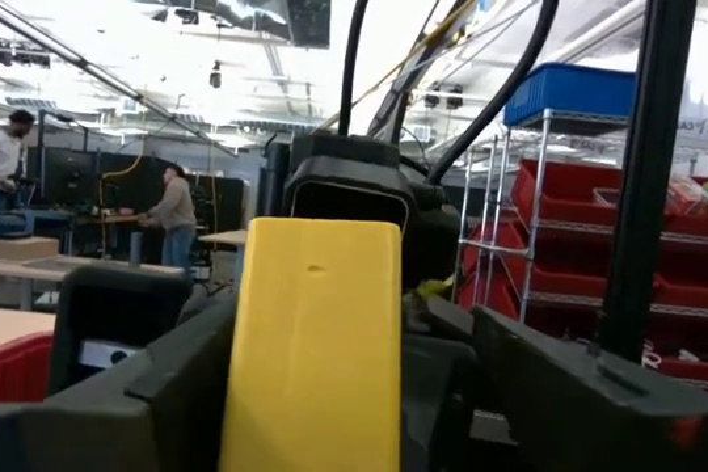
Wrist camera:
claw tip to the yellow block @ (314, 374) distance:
3.2 cm.
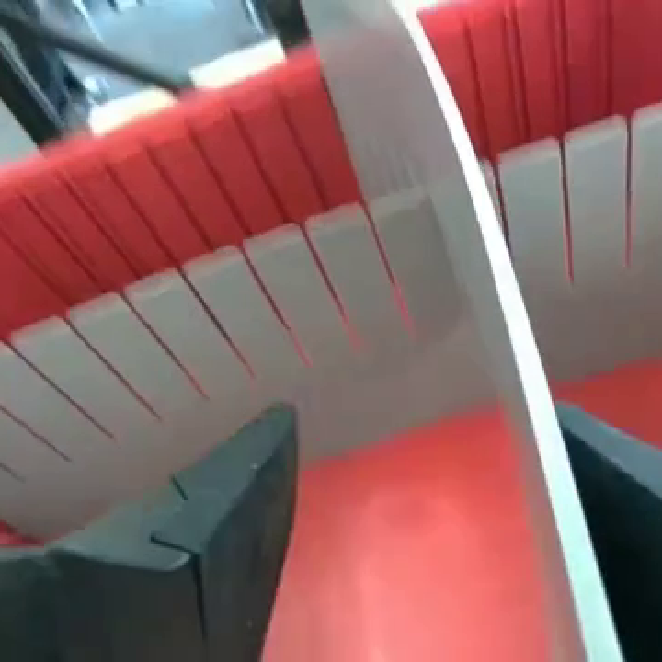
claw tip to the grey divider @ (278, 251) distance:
13.8 cm.
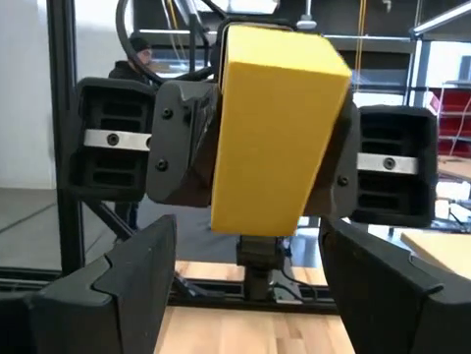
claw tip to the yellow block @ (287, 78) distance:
5.3 cm.
